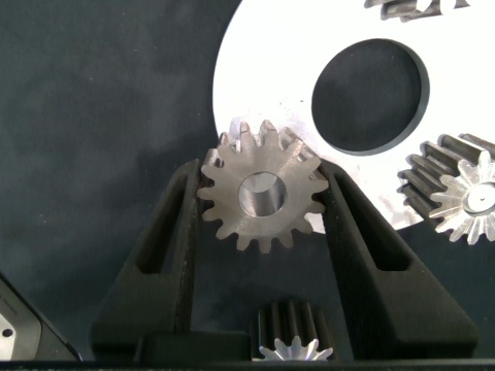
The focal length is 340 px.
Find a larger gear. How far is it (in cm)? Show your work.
Position in the image: (259, 166)
Edge pixels: (206, 158), (309, 213)
Apparent size = √((309 − 206)² + (213 − 158)²) = 117 px
True size ≈ 3.8 cm
Distance = focal length × true size / apparent size = 340 × 3.8 / 117 = 11.0 cm
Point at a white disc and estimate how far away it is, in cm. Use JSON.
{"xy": [474, 46], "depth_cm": 13.3}
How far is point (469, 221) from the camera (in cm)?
13.3
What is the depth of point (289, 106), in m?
0.15
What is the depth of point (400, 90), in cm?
14.6
